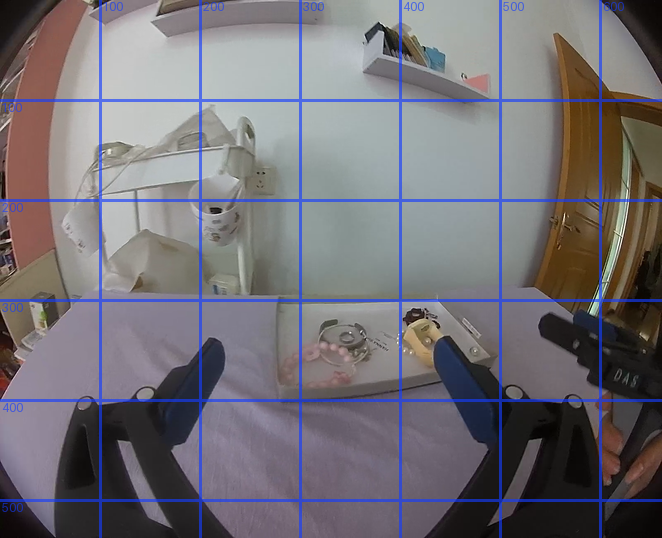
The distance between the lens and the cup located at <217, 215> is 370 mm.
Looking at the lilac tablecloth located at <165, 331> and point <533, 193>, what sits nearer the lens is the lilac tablecloth located at <165, 331>.
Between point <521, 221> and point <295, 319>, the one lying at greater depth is point <521, 221>.
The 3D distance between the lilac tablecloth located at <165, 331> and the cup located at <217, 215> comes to 198 mm.
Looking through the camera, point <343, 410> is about 241 mm away.
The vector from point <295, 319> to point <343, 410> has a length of 174 mm.
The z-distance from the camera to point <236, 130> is 421 mm.
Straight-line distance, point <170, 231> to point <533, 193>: 1489 mm.
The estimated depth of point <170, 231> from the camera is 701 mm.
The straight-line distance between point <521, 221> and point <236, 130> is 1169 mm.
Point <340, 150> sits 693 mm from the camera.
